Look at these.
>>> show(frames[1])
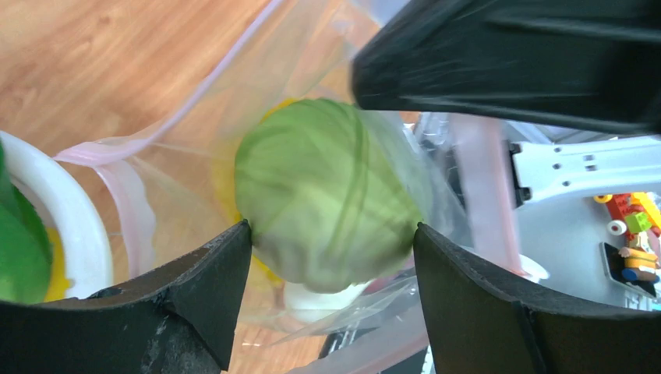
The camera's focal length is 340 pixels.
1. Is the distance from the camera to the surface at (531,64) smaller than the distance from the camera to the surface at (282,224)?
Yes
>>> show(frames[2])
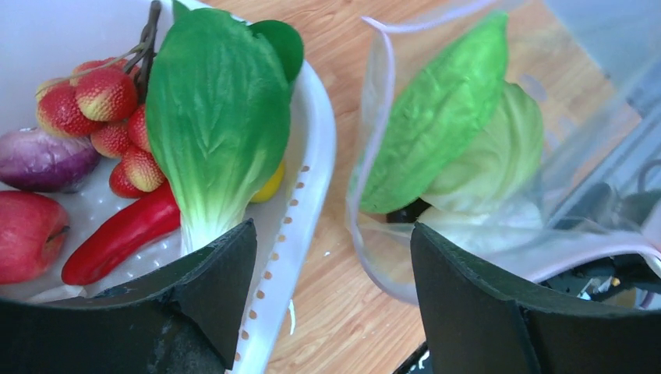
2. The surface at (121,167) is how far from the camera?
About 11.5 inches from the camera.
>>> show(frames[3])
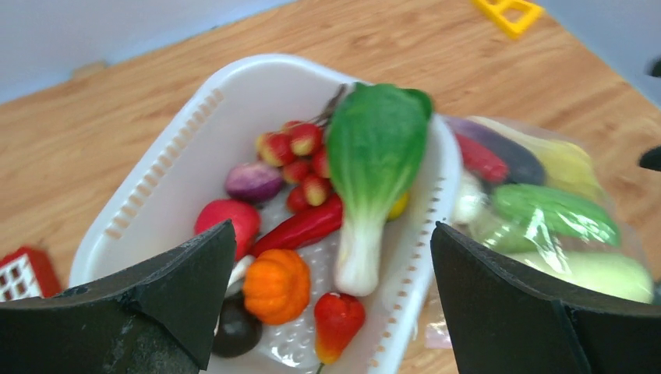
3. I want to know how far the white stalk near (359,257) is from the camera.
Around 14.7 inches.
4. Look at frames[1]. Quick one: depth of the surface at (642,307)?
The camera is 23.8 inches from the surface at (642,307).
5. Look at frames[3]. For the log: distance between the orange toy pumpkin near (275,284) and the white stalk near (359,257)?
They're about 3.7 inches apart.
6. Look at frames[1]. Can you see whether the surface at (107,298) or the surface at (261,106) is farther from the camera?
I think the surface at (261,106).
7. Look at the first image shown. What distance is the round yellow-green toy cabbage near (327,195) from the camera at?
About 5.1 inches.
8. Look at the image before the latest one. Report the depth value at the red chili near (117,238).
Looks like 11.1 inches.
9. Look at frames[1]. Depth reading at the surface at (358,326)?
Looks like 14.5 inches.
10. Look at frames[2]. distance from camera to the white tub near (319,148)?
About 8.7 inches.
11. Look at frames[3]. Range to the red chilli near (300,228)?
16.1 inches.
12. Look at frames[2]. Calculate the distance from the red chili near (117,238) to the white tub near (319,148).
Straight line: 7.7 inches.
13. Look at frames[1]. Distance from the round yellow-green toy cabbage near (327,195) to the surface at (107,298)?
Roughly 3.1 inches.
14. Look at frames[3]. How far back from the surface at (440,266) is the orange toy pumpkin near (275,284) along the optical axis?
Approximately 8.4 inches.
